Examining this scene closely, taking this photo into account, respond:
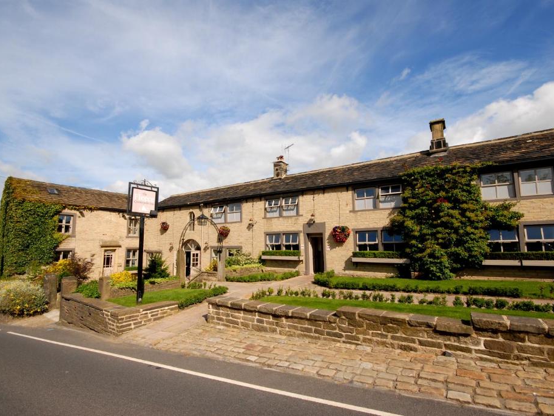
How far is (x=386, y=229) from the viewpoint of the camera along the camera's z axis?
18.1m

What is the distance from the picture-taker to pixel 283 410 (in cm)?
437

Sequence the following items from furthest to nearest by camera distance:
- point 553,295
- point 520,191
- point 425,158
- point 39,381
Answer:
point 425,158, point 520,191, point 553,295, point 39,381

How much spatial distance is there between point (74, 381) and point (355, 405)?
5177 millimetres

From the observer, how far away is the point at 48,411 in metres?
4.46

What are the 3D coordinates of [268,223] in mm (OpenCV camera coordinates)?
(-649, 1135, 22584)

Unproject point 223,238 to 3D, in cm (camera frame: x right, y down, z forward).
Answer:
(-438, 254, 2472)

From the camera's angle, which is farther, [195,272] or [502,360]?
[195,272]

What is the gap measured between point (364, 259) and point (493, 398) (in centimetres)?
1367

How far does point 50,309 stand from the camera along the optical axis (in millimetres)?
15597

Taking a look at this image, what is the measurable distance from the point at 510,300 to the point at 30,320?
2041 centimetres

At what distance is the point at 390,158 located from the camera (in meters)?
20.6

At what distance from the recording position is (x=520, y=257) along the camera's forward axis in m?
14.2

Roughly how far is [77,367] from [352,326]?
20.3 ft

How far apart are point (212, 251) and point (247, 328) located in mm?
17118

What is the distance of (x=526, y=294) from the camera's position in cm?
1184

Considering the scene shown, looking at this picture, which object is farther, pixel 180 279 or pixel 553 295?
pixel 180 279

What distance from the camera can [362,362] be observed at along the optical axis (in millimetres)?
6048

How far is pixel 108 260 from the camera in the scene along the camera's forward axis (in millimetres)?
27378

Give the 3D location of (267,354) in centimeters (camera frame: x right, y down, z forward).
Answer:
(-22, 327, 676)

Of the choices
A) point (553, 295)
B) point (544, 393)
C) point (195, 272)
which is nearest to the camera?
point (544, 393)

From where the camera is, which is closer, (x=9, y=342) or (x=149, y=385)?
(x=149, y=385)

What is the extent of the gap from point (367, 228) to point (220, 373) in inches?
570
